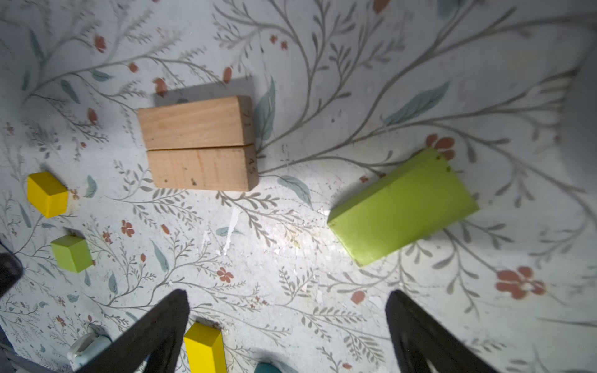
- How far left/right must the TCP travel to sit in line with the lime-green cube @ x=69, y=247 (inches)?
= left by 8.5
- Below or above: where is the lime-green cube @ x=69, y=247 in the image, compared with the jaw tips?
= Above
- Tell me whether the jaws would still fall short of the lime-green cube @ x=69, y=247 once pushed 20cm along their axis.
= No
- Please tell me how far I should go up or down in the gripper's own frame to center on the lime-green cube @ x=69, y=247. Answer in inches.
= down by 2.4
